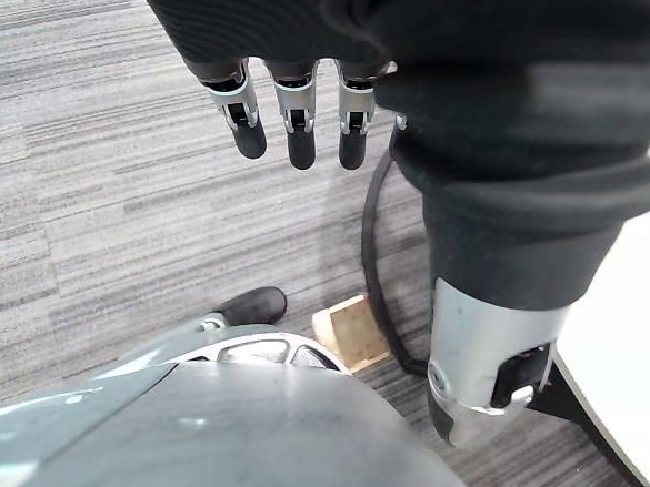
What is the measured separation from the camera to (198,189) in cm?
59.1

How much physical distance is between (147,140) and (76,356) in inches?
14.42

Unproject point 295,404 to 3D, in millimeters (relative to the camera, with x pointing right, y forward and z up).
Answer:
(-12, 141, -68)

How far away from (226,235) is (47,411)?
1.459ft

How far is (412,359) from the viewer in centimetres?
56.9

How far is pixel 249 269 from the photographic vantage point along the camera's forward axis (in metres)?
0.567

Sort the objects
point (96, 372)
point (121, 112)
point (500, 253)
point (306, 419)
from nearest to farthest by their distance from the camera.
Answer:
point (500, 253), point (306, 419), point (96, 372), point (121, 112)

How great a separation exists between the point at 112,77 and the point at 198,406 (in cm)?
69.4

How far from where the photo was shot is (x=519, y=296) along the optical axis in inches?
2.71

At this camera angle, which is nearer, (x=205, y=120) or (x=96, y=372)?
(x=96, y=372)

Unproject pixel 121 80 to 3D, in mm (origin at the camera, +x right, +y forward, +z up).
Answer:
(-367, 626, 295)

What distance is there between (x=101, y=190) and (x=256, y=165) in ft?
0.840

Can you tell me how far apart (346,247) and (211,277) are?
0.759ft

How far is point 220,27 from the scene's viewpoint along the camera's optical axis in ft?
0.258

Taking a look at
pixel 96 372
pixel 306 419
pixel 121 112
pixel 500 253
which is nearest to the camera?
pixel 500 253

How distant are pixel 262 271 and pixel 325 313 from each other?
0.127 metres

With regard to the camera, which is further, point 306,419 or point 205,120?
point 205,120

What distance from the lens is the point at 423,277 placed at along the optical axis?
0.601 m

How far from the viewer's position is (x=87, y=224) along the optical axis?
0.562 metres

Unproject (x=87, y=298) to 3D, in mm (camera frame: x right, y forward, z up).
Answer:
(-368, 535, -86)

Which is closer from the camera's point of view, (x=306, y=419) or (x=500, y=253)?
(x=500, y=253)

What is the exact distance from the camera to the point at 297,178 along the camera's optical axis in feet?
2.012

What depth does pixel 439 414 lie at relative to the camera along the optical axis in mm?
102
